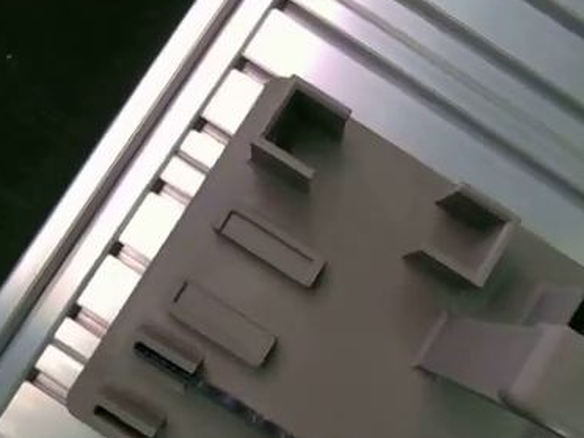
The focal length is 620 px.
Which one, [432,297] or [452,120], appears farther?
[452,120]

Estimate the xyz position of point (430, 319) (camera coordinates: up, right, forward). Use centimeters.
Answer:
(-5.2, 7.2, 32.2)

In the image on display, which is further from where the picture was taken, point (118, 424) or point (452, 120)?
point (452, 120)

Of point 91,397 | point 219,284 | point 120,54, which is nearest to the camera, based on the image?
point 91,397

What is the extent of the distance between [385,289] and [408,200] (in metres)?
0.048

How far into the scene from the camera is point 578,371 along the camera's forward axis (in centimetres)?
18.4

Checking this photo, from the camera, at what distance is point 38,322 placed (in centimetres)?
31.9

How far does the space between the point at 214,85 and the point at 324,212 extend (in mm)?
90

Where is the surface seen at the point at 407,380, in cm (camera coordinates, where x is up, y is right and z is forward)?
(-8.4, 5.9, 31.8)

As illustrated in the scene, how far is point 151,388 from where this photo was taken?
12.26 inches

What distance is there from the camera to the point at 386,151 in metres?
0.331

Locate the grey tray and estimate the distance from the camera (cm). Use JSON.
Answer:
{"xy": [394, 291], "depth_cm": 32.2}

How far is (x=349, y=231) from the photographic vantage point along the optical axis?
1.066ft

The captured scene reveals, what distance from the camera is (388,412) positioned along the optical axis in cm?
31.6

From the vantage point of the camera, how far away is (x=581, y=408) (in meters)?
0.183

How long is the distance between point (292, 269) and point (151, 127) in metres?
0.111

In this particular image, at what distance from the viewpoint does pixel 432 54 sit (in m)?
0.346

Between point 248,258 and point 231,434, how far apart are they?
0.297 ft
